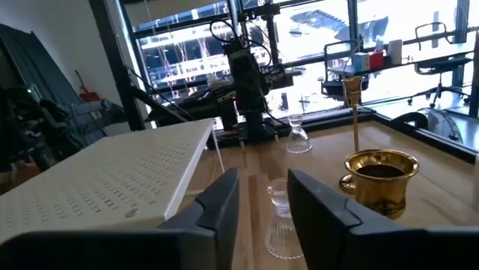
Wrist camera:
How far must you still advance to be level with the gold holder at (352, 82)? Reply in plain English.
For the fingertips to be even with the gold holder at (352, 82), the arm must advance 291 mm.
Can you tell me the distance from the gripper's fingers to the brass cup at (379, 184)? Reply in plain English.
The distance from the fingertips to the brass cup at (379, 184) is 54 mm.
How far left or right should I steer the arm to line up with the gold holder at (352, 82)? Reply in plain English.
The lateral offset of the gold holder at (352, 82) from the gripper fingertips is 159 mm right.
